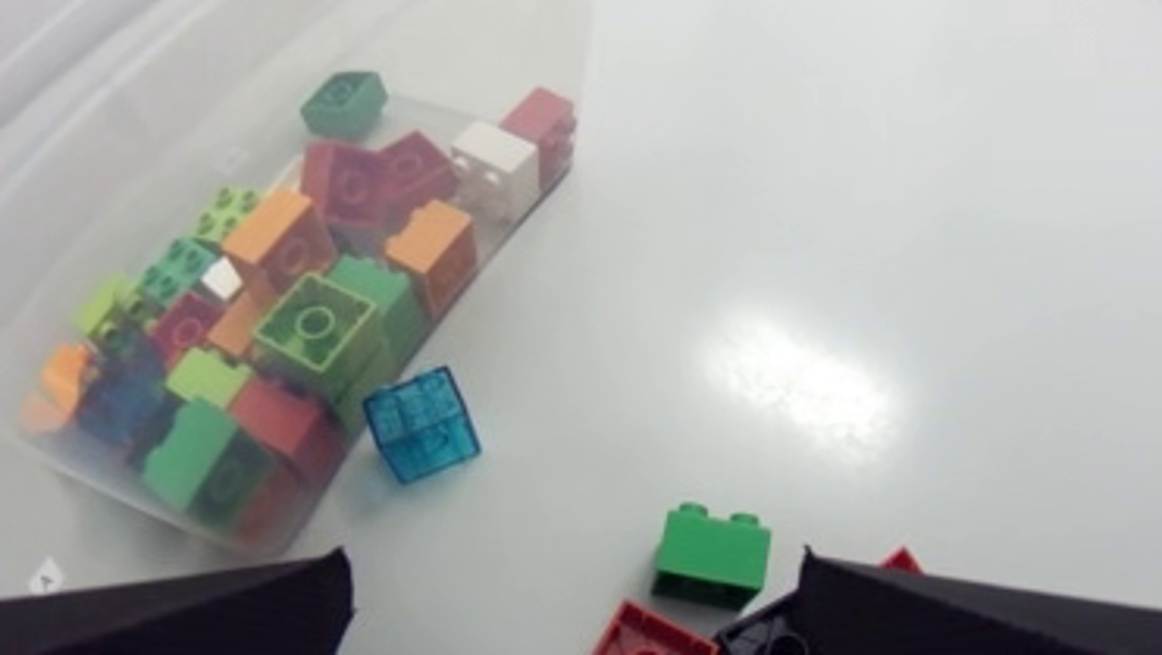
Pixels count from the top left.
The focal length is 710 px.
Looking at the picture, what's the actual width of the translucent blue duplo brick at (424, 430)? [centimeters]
Roughly 3.0 cm.
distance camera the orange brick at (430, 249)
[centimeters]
It's about 24.3 cm away.
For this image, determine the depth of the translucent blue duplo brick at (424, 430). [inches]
Around 9.0 in.
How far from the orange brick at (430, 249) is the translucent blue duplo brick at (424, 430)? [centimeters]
Around 6.4 cm, point to point.
